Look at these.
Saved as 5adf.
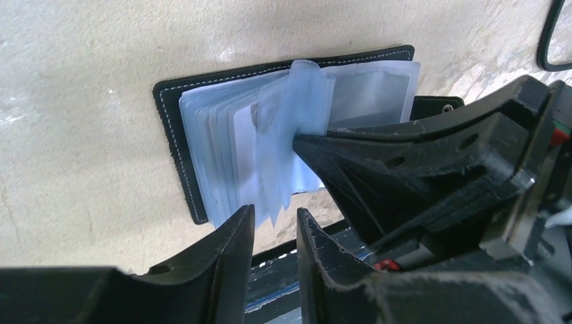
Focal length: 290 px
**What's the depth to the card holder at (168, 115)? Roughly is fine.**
The camera is 14 cm from the card holder at (168, 115).

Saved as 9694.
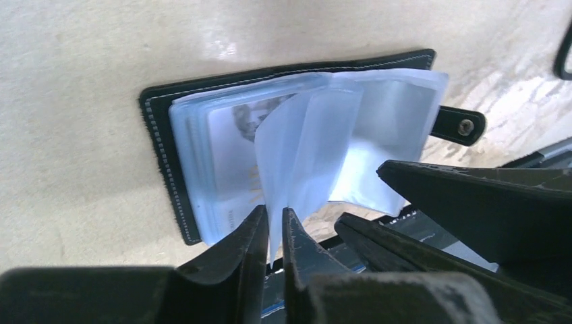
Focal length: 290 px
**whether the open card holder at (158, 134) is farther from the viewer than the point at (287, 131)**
no

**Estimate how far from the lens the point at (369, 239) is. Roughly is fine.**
Around 12 cm.

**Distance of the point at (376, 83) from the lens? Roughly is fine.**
Estimated at 16 cm.

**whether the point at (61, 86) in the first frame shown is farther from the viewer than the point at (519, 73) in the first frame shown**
no

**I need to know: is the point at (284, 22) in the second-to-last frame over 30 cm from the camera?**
no

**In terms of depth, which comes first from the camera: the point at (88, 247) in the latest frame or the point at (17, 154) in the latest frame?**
Looks like the point at (17, 154) in the latest frame.

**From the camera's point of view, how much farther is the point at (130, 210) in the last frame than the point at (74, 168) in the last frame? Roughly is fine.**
3 cm farther.

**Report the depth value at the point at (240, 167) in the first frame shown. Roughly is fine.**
Roughly 16 cm.

